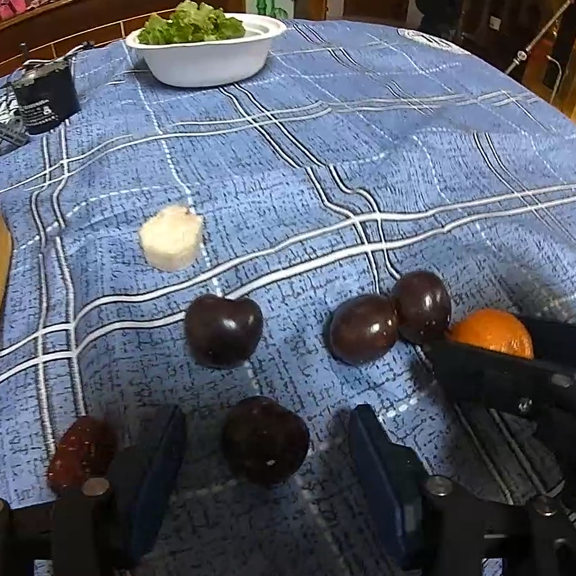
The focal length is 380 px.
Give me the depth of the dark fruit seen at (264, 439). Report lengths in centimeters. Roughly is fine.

11

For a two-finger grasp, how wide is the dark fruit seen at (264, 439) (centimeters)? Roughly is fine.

3

